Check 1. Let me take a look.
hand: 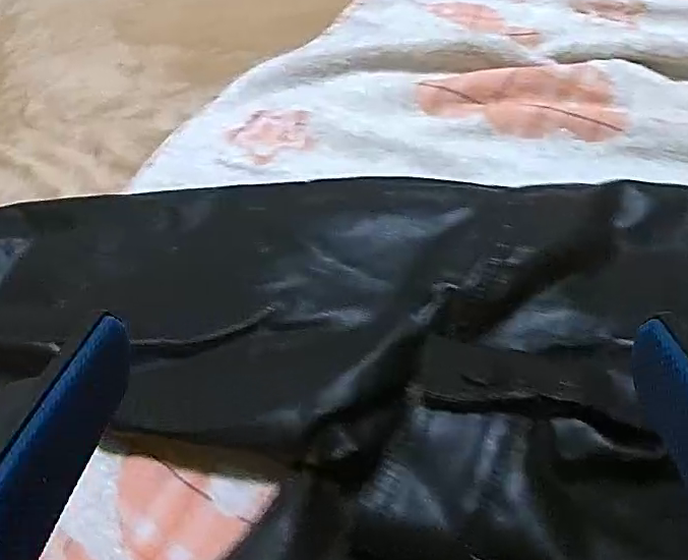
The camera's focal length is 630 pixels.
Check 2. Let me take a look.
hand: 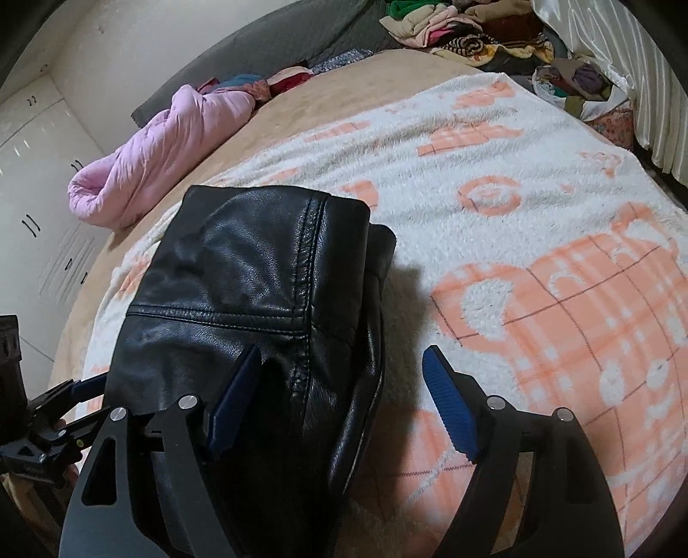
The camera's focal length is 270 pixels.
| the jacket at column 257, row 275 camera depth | 13.5 cm |
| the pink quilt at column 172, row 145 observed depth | 72.6 cm |
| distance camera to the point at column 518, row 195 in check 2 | 18.8 cm |
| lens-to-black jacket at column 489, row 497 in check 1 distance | 21.8 cm |
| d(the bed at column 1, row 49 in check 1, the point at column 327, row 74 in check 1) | 40.7 cm |
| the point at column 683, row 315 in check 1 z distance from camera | 26.7 cm |
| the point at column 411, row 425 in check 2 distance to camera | 13.0 cm |
